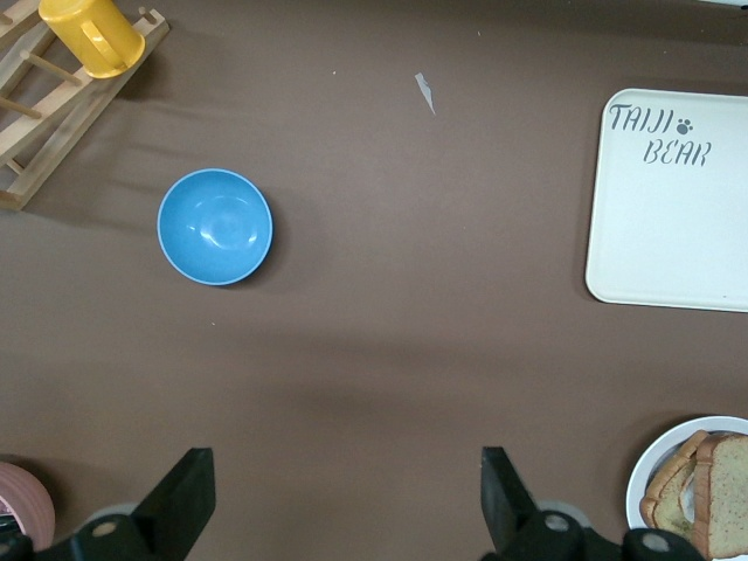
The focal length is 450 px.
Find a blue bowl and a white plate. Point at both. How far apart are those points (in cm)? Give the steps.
Blue bowl: pixel (214, 215), depth ≈ 55.4 cm
White plate: pixel (669, 228), depth ≈ 56.9 cm
Difference in the image plane ≈ 57.0 cm
Depth difference = 56.9 - 55.4 = 1.5 cm
Total distance = √(difference in the image plane² + depth difference²) = √(57.0² + 1.5²) = 57.0 cm
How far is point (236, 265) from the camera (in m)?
0.552
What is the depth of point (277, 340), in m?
0.582
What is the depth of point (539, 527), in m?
0.102
